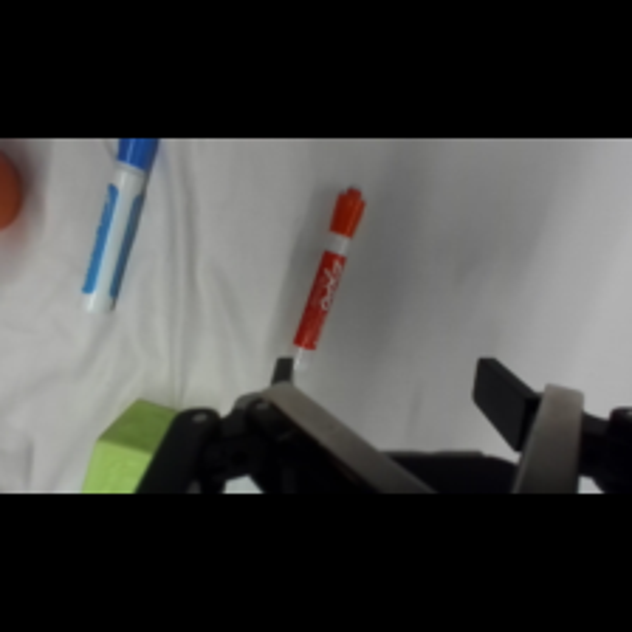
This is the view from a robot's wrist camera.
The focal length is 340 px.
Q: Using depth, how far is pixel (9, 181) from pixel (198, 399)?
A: 6.7 inches
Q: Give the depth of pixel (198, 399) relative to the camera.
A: 9.3 inches
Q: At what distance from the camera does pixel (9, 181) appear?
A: 7.7 inches
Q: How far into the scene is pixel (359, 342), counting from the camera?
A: 9.2 inches
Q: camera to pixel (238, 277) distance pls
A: 8.7 inches
